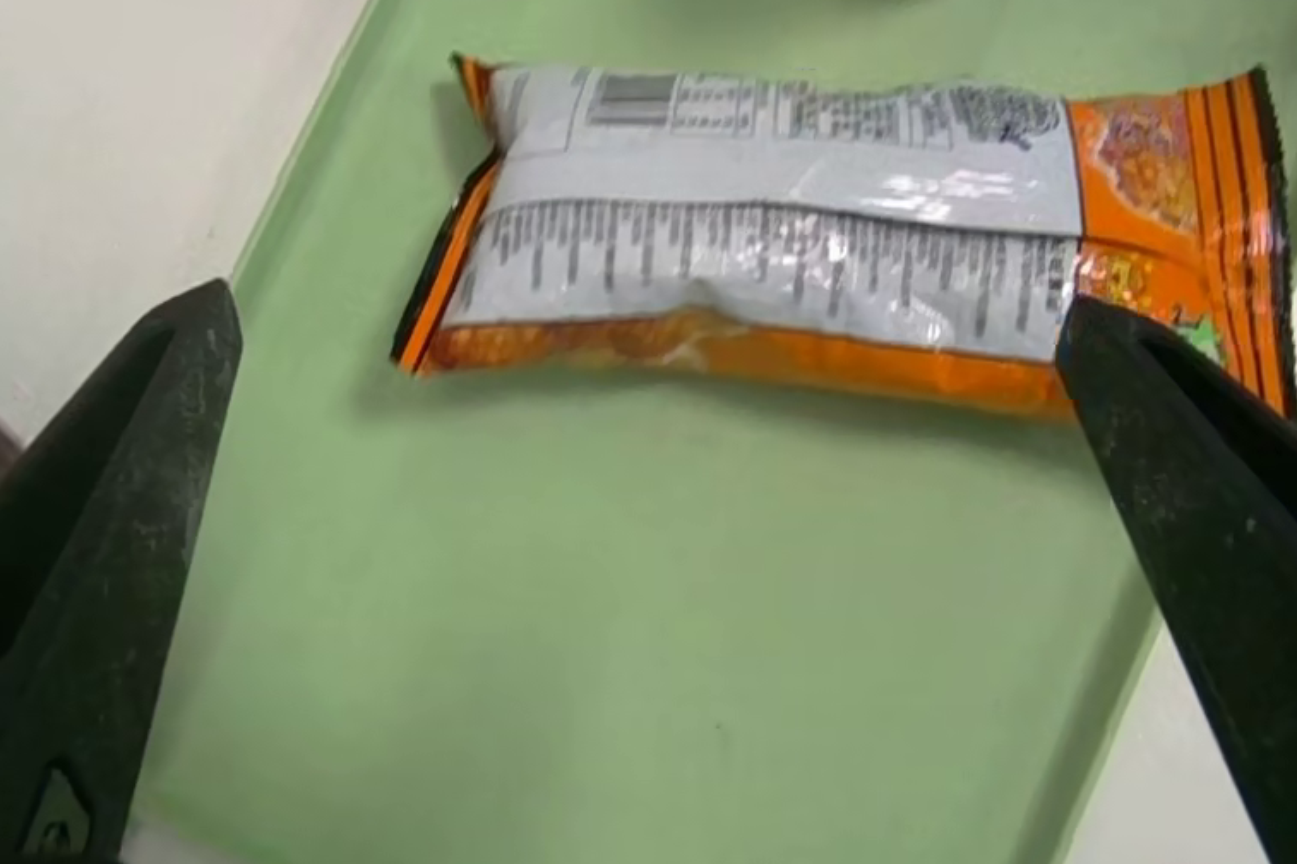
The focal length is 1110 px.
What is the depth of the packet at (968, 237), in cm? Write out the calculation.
Real size ≈ 21.2 cm
Edges: (439, 230), (1285, 242)
Size in the image = √((1285 − 439)² + (242 − 230)²) = 846 px
Distance from the camera = focal length × real size ÷ size in the image = 1110 × 21.2 ÷ 846 = 27.8 cm
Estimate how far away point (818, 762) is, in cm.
29.3
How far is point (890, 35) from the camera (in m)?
0.320
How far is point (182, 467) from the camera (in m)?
0.106
